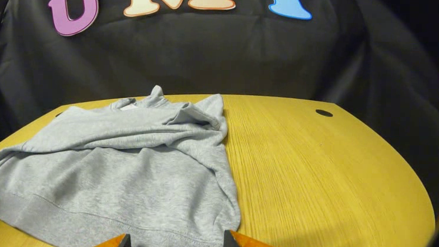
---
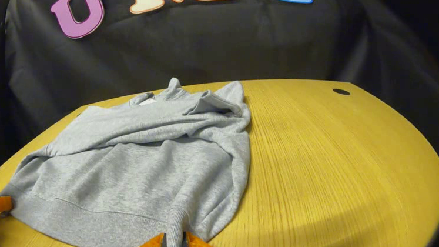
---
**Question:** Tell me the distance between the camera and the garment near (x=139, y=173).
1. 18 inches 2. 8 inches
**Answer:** 2. 8 inches

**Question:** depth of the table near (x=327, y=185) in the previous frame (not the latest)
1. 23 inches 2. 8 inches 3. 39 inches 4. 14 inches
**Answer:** 2. 8 inches

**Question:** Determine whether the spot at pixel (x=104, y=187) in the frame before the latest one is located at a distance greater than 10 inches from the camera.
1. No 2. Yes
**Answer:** 1. No

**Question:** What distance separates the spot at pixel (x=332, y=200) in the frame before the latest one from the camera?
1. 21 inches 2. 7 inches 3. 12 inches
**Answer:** 2. 7 inches

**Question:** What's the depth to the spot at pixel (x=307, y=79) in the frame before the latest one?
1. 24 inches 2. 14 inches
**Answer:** 1. 24 inches

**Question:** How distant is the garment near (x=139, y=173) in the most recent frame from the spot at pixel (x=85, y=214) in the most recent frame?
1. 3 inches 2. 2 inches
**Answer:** 1. 3 inches

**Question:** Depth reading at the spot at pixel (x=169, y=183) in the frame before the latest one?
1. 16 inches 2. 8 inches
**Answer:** 2. 8 inches

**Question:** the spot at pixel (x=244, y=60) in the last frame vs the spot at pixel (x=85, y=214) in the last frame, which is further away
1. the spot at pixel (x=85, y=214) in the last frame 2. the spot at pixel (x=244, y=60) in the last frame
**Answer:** 2. the spot at pixel (x=244, y=60) in the last frame

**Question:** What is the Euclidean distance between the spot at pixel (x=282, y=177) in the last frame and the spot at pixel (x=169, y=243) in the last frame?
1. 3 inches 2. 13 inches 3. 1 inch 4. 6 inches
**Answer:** 4. 6 inches

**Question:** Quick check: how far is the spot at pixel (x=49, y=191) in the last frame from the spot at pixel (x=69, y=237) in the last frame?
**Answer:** 4 inches

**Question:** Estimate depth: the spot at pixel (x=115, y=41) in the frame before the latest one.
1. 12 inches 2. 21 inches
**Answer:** 2. 21 inches

